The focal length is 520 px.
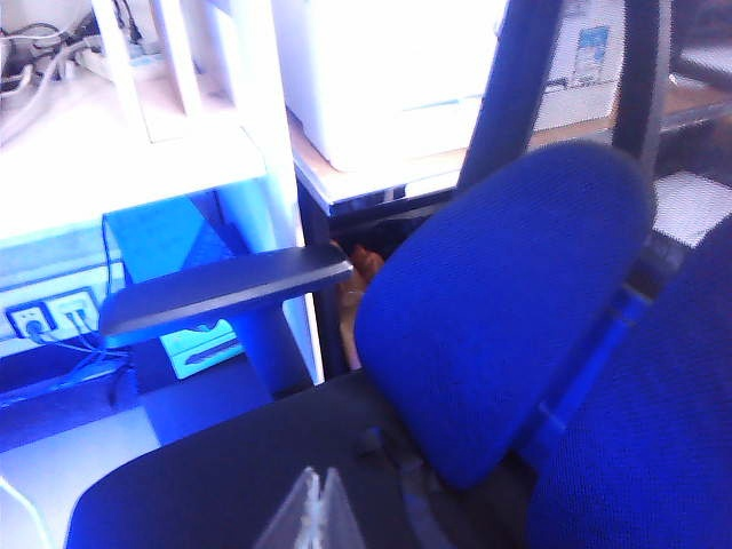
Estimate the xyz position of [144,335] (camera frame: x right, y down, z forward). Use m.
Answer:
(-0.217, 0.060, 0.498)

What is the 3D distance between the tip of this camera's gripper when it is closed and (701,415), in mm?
284

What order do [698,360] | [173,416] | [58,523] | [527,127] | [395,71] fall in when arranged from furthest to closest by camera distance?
1. [58,523]
2. [173,416]
3. [395,71]
4. [527,127]
5. [698,360]

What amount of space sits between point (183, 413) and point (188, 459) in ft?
0.620

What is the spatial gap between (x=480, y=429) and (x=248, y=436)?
0.274 m

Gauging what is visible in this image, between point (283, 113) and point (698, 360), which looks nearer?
point (698, 360)

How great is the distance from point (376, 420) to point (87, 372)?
963mm

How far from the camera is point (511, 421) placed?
1.452 feet

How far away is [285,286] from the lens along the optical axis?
1.806ft

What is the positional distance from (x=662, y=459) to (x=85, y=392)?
1.262 metres

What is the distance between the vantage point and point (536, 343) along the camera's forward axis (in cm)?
40.8

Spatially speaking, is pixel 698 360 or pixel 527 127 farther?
pixel 527 127

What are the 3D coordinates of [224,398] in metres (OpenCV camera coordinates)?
(-0.217, 0.185, 0.765)

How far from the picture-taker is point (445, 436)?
1.704 feet

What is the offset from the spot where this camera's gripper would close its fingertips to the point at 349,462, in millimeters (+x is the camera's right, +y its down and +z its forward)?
(-17, 172, 479)

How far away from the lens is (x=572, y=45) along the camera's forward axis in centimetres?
58.1

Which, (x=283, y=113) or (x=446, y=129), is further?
(x=446, y=129)

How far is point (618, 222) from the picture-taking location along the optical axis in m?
0.344

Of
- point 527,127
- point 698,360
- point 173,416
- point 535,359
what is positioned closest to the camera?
point 698,360

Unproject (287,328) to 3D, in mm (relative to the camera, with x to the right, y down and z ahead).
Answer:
(-101, 67, 619)

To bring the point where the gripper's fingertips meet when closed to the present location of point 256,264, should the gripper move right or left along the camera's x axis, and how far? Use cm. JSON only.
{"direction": "left", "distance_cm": 11.9}

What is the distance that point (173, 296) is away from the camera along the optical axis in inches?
20.67

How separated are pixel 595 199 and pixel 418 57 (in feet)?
1.030

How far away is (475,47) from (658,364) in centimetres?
43.4

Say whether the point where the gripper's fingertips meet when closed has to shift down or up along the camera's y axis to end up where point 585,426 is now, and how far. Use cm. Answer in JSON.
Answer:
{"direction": "down", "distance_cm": 7.3}

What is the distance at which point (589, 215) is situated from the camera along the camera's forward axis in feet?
1.172

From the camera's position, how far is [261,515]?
0.521 meters
